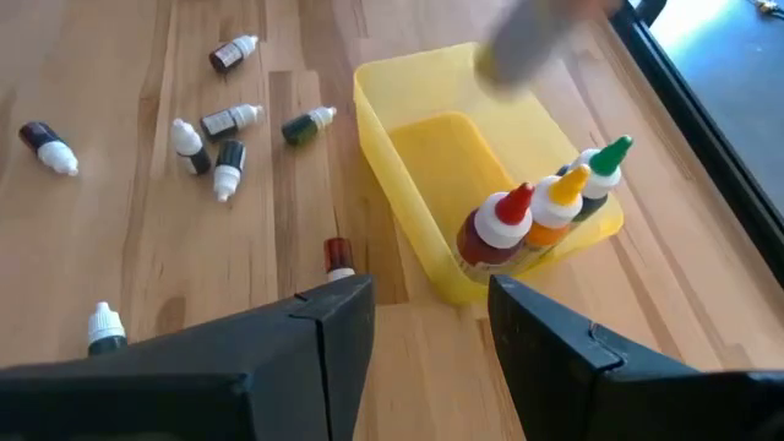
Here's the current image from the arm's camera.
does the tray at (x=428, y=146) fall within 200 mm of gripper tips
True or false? False
